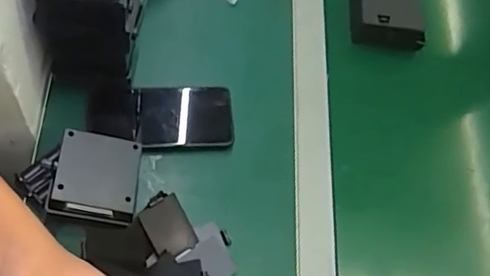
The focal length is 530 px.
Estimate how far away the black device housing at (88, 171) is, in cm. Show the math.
Opposite edges: (105, 135), (88, 220)
Actual size ≈ 8.9 cm
Apparent size = sqrt((105 - 88)^2 + (220 - 135)^2) = 87 px
Distance from the camera = focal length * actual size / apparent size = 530 * 8.9 / 87 = 54.2 cm
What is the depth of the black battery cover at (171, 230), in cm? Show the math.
Opposite edges: (150, 199), (181, 255)
Actual size ≈ 6.6 cm
Apparent size = sqrt((181 - 150)^2 + (255 - 199)^2) = 64 px
Distance from the camera = focal length * actual size / apparent size = 530 * 6.6 / 64 = 54.7 cm
